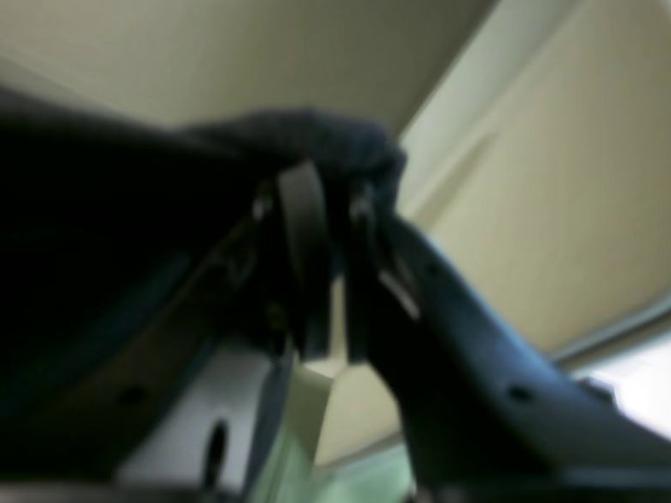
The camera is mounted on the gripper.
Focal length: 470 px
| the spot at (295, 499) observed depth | 496 mm |
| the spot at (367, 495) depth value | 530 mm |
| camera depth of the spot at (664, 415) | 807 mm |
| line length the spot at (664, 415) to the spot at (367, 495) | 593 mm |
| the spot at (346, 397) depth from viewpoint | 532 mm |
